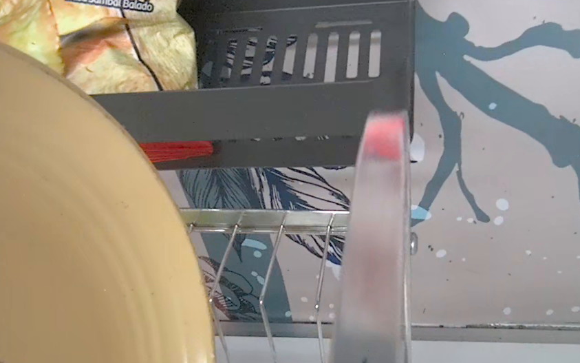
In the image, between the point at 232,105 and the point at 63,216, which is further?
the point at 232,105

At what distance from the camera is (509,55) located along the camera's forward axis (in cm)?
37.0

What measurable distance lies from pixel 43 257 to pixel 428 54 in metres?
0.33

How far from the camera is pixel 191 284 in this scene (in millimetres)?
174

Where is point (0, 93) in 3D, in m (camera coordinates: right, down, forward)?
(-0.074, -0.020, 0.137)

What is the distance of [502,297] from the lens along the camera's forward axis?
1.698 ft

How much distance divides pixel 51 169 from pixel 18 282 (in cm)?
3.3

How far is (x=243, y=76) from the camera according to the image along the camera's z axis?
1.063 ft

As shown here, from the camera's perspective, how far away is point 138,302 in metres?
0.17

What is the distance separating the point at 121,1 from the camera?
0.886 feet

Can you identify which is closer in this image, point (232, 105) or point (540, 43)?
point (232, 105)

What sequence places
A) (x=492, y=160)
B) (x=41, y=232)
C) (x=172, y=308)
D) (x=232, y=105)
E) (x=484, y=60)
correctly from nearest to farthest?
(x=41, y=232)
(x=172, y=308)
(x=232, y=105)
(x=484, y=60)
(x=492, y=160)

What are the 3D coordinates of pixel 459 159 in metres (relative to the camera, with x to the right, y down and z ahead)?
(0.165, -0.019, 0.433)

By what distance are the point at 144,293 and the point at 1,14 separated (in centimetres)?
20.6

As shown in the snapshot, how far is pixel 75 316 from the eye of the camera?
0.16 meters

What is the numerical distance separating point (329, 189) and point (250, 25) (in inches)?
7.67

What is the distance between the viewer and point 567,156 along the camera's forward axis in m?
0.40

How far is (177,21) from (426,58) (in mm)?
203

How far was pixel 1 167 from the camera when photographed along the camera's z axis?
0.14 m

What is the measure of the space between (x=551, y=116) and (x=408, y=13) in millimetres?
178

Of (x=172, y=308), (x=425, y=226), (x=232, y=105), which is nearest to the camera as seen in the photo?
(x=172, y=308)

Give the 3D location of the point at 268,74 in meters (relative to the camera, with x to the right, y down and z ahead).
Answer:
(-0.011, -0.063, 0.321)

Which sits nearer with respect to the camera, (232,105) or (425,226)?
(232,105)
